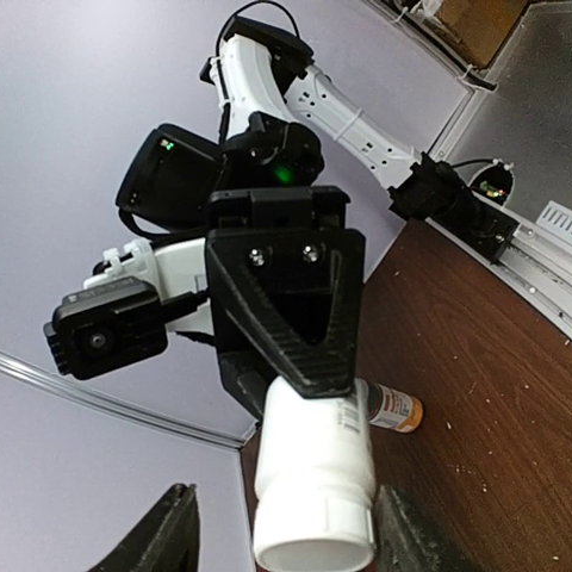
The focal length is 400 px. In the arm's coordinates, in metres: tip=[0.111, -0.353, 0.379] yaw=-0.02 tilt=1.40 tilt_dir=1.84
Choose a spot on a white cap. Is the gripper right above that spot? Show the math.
White cap: pixel (318, 530)
Spot straight below the gripper: (288, 505)
Gap right in the image ≈ 0.015 m
Gap up in the image ≈ -0.010 m
Image right, in the arm's axes = (cos(yaw), sin(yaw)) = (cos(-0.02), sin(-0.02)) = (1.000, -0.020)
Image up, in the arm's axes = (-sin(yaw), cos(yaw)) = (0.020, 1.000)
Move = gap right × image right + gap up × image up = 0.015 × (1.000, -0.020) + (-0.010) × (0.020, 1.000) = (0.015, -0.010) m
Target = tip + move = (0.111, -0.353) + (0.015, -0.010) = (0.126, -0.363) m
Length of the move = √(0.015² + (-0.010)²) = 0.018 m
Lined up (within 0.02 m)? 0.018 < 0.02, so yes
